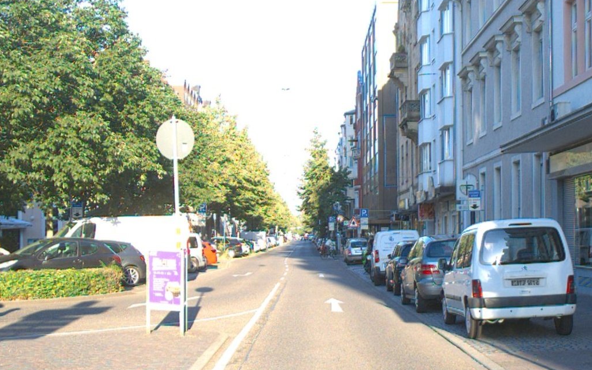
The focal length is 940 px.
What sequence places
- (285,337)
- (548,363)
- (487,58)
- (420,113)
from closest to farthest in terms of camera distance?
(548,363) → (285,337) → (487,58) → (420,113)

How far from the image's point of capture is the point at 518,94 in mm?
31169

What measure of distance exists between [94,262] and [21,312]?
674cm

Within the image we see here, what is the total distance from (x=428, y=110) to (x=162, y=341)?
38.8m

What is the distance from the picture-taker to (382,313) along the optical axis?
66.5 feet

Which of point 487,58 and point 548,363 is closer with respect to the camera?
point 548,363

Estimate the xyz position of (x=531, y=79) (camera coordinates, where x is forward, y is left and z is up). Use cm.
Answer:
(2867, -725, 307)

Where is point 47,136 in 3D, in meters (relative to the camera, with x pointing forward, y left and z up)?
(27.76, 7.21, 1.34)

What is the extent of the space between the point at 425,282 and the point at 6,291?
379 inches

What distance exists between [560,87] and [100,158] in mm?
14025

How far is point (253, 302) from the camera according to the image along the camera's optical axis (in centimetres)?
2354

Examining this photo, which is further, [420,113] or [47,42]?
[420,113]

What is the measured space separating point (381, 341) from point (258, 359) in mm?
3059

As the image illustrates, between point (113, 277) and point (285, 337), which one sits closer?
point (285, 337)

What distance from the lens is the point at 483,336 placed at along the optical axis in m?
14.6

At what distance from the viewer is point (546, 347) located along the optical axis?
13061 millimetres

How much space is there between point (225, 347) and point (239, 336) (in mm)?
1342

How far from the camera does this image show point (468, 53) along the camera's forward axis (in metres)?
40.0

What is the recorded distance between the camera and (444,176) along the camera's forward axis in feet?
141

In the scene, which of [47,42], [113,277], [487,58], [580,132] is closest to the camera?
[580,132]

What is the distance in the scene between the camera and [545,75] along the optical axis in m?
27.0

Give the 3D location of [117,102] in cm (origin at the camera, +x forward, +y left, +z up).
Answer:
(3601, 672, 295)

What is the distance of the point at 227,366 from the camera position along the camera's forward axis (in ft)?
37.2
